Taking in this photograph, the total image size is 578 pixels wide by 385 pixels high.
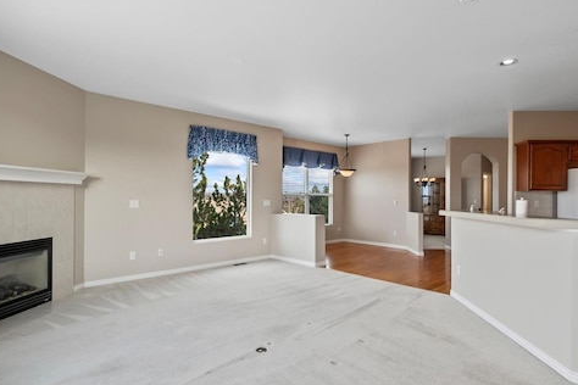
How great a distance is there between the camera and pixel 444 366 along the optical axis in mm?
2300

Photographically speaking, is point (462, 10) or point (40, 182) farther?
point (40, 182)

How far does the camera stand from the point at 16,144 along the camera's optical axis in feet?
12.2

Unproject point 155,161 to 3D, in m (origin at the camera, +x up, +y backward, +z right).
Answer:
(0.48, -5.19, -2.08)

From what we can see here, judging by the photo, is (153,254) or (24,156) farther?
(153,254)

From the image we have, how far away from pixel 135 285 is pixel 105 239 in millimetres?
799

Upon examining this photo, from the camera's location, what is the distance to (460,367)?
2.28m

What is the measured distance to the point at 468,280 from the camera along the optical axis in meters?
3.55

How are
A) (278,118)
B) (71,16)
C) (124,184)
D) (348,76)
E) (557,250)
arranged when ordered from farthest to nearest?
1. (278,118)
2. (124,184)
3. (348,76)
4. (71,16)
5. (557,250)

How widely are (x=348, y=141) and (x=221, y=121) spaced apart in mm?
3743

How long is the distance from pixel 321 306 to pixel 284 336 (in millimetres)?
874

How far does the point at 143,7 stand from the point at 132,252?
359cm

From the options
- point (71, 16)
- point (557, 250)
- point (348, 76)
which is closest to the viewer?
point (557, 250)

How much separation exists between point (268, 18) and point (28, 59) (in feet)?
9.31

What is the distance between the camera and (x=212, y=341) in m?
2.82

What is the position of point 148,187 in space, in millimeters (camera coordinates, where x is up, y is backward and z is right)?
(79, -5117, -2159)

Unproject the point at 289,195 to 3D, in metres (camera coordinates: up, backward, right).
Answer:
(-0.09, -8.18, 0.06)

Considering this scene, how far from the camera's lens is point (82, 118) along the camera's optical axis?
4579mm

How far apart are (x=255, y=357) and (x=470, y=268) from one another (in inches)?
104

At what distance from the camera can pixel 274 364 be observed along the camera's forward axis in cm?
240

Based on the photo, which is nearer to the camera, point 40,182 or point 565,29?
point 565,29

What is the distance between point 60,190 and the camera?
4208mm

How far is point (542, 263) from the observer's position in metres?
2.39
